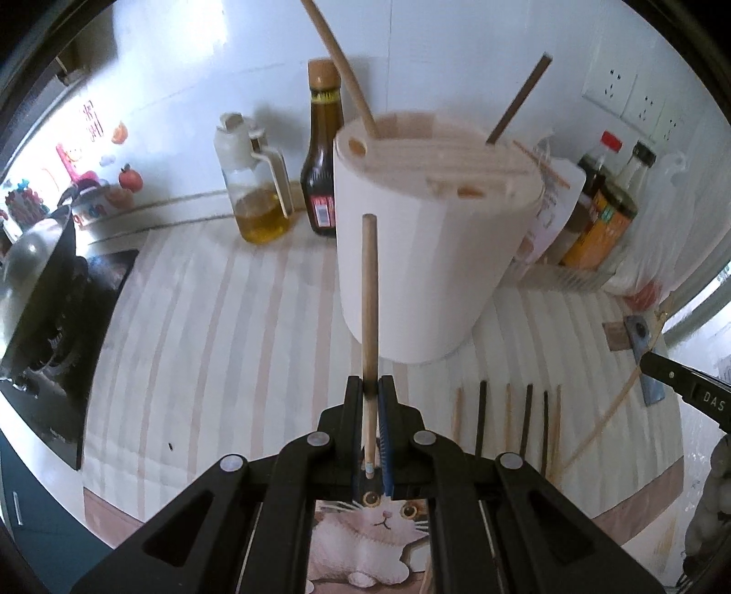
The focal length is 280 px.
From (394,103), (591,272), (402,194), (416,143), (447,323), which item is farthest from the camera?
(591,272)

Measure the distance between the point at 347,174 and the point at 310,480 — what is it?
13.5cm

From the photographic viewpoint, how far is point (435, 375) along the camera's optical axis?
0.886ft

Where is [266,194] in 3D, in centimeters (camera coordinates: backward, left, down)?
(-29.8, 11.9, -13.7)

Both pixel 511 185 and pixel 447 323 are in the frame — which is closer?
pixel 511 185

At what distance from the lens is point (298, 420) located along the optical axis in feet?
0.804

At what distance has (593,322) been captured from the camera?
29.9 cm

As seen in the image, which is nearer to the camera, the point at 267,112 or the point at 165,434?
the point at 165,434

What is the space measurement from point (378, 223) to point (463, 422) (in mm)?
207

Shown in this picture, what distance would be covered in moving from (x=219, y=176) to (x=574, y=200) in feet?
1.451

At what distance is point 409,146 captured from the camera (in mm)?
146

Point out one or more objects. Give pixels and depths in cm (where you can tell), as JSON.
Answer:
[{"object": "white utensil holder", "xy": [425, 256], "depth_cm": 14.6}, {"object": "dark sauce bottle", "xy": [322, 151], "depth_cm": 25.5}, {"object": "pan", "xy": [41, 293]}, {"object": "dark chopstick", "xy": [519, 98], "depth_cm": 12.0}, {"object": "light wooden chopstick", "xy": [369, 293], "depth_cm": 11.7}, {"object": "oil cruet", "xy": [258, 183], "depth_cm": 28.1}]

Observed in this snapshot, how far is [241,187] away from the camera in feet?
0.911

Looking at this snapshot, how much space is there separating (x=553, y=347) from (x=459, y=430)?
0.159 meters

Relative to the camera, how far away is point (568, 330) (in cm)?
29.3

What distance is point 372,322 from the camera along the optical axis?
12.0cm

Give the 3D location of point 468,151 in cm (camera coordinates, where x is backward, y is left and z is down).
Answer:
(-14.7, -6.4, -10.0)

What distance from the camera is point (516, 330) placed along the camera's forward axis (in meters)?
0.294
